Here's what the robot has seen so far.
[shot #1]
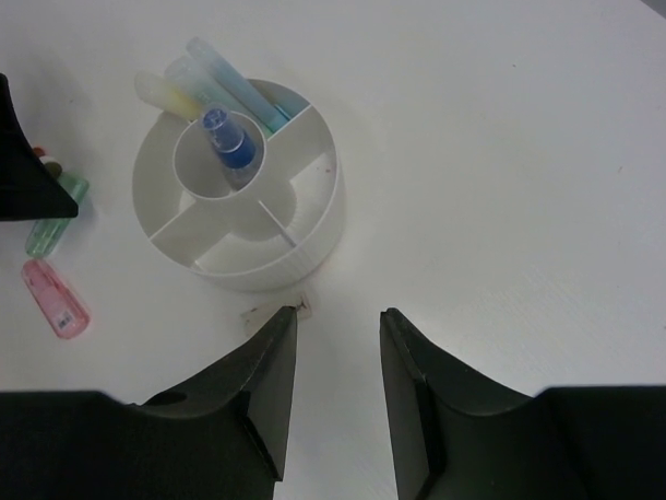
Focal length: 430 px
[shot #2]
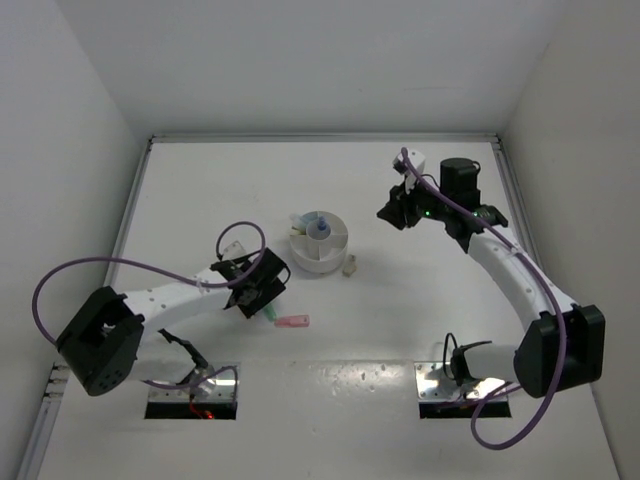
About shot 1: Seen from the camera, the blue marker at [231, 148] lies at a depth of 0.25 metres.
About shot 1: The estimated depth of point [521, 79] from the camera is 0.39 metres.
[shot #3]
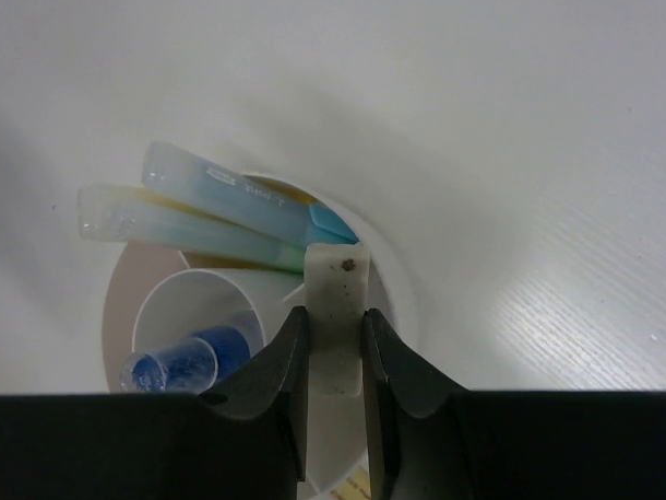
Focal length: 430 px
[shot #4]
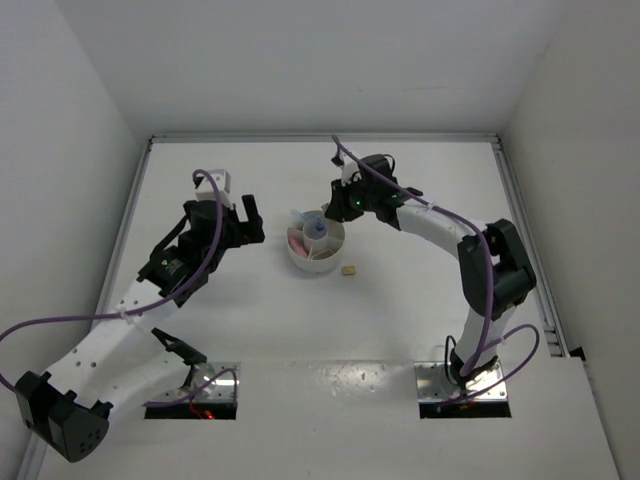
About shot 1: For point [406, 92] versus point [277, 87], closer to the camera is point [277, 87].
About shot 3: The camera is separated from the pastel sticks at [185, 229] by 0.16 metres.
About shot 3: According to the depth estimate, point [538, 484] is 0.03 metres from the camera.
